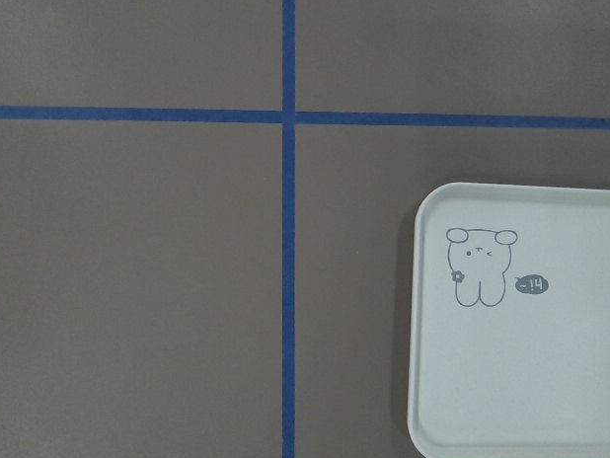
<question>Estimate the camera's range to the surface at <407, 293>. (Unit: mm)</question>
<answer>366 millimetres</answer>
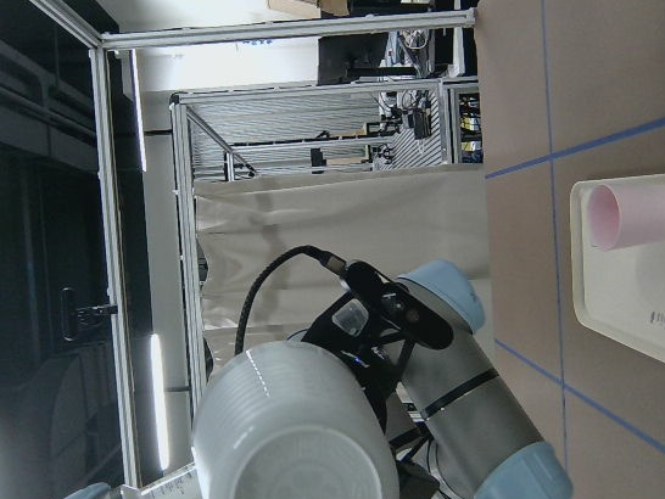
<question>Estimate the camera's range to the surface at <514, 291>. (Unit: mm)</question>
<answer>1229 millimetres</answer>
